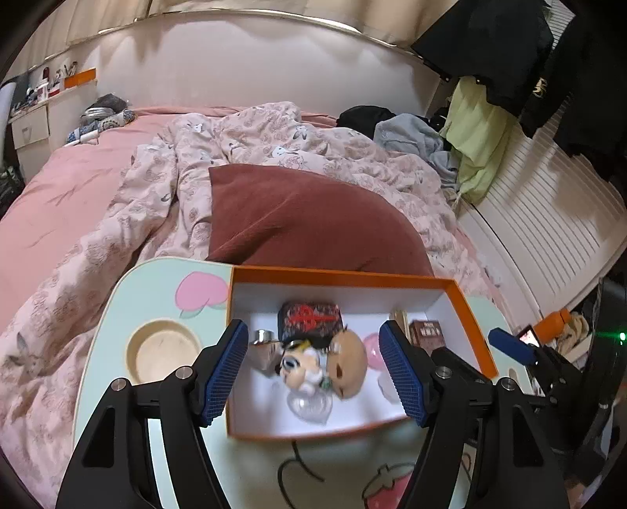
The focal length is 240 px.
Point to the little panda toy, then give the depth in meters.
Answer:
(302, 368), 0.170 meters

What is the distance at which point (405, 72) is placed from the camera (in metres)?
0.883

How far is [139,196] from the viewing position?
38.3 cm

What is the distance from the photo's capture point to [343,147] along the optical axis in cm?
84.2

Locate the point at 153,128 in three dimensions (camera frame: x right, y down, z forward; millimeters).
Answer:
(-685, -581, 759)

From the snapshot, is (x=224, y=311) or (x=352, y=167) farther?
(x=352, y=167)

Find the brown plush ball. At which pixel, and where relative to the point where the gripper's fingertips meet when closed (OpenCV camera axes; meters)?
(347, 362), offset (0.028, 0.043, 0.044)

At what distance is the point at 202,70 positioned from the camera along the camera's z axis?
2.573ft

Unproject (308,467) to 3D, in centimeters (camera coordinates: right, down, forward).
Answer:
(-0.2, 16.6, 14.3)

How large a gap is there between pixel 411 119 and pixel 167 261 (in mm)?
1102

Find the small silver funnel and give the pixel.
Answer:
[263, 345]

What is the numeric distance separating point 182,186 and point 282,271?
0.397m

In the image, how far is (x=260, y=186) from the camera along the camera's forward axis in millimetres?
325

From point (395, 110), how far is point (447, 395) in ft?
4.507

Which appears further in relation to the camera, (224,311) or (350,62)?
(350,62)

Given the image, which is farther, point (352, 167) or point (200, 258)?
point (352, 167)

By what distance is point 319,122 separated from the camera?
104.0 cm

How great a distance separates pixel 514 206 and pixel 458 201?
27.1 cm

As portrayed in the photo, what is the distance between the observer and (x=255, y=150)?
1.897ft

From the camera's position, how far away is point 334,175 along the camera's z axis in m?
0.470
